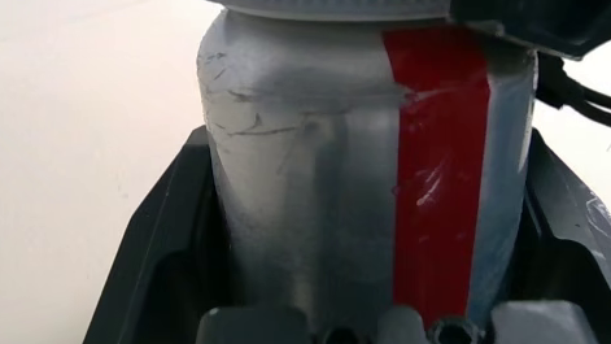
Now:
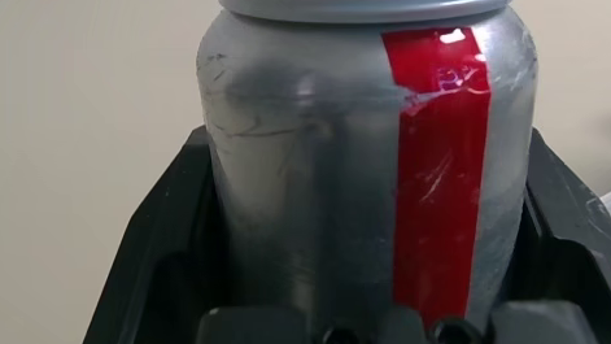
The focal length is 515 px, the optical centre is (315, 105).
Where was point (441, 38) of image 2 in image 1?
moved
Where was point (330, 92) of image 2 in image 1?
moved
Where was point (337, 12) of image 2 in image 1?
moved
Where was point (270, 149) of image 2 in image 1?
moved
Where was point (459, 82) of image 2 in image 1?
moved
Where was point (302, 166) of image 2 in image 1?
moved
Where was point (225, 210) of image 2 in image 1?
on the gripper
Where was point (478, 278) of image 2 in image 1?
on the gripper
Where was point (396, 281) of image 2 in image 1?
on the gripper
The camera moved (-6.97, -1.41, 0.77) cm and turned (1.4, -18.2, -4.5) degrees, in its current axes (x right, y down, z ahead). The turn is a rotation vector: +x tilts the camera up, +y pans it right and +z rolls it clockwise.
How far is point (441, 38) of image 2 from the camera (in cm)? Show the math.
In image 1: it moved, so can't triangulate
Depth ≈ 7.1 cm
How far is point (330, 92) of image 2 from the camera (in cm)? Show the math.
In image 1: it moved, so can't triangulate
Depth ≈ 6.9 cm
